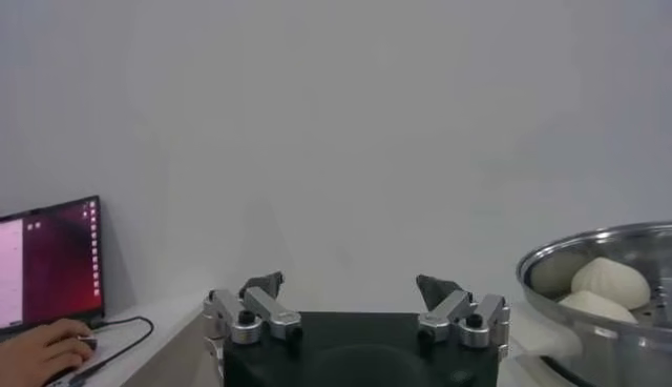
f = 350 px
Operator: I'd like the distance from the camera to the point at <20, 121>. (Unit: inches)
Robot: Relative to the camera, the point at <20, 121> sits at a depth of 29.6 inches.
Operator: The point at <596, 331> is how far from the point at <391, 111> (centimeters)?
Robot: A string stretched from the point at <391, 111> to the point at <596, 331> would measure 48.8 centimeters.
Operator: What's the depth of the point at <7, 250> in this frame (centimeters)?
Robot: Seen from the camera, the point at <7, 250> lies at a depth of 72.3 centimeters.
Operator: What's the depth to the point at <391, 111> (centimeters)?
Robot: The depth of the point at <391, 111> is 66.9 centimeters.
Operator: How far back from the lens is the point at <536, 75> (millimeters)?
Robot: From the lens, the point at <536, 75> is about 631 millimeters away.
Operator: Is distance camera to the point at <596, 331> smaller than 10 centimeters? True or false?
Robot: False
